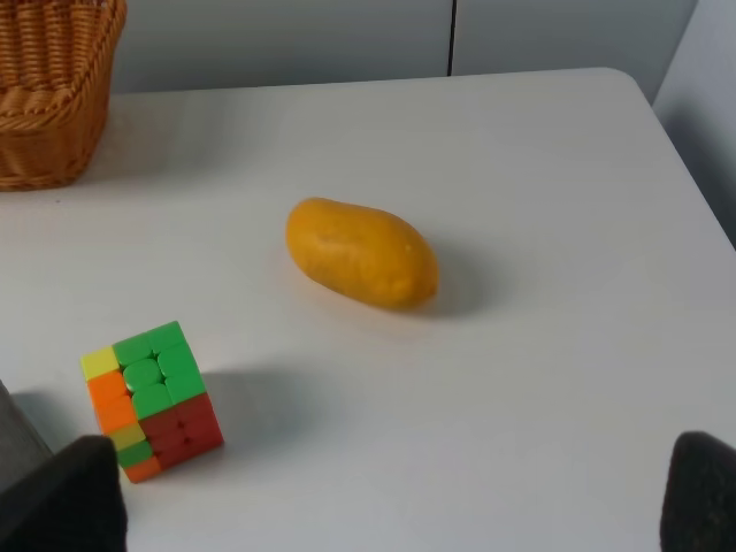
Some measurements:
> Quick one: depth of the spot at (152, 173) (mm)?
553 millimetres
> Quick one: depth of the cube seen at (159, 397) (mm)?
354 millimetres
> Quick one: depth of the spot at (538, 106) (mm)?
614 millimetres
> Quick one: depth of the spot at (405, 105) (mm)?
614 millimetres
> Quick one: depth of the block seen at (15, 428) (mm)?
383 millimetres
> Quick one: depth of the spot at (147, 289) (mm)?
477 millimetres
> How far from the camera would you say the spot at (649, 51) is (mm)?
715 millimetres
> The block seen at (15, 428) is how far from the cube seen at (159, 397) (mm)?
94 millimetres
